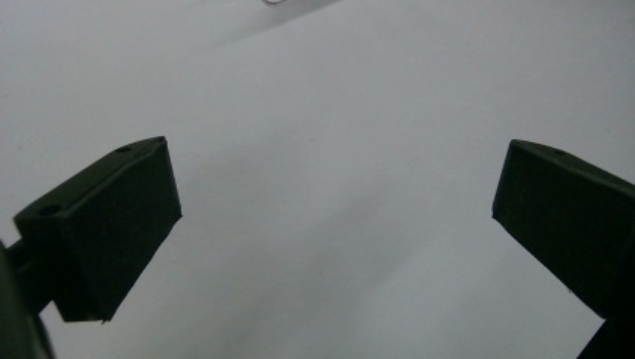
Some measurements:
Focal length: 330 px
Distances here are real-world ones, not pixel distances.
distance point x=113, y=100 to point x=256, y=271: 6.0 inches.
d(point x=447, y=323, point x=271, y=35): 9.3 inches.
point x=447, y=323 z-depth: 6.1 inches.
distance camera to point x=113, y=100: 8.4 inches.
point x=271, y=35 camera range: 10.3 inches.
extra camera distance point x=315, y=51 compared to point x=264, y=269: 3.6 inches.
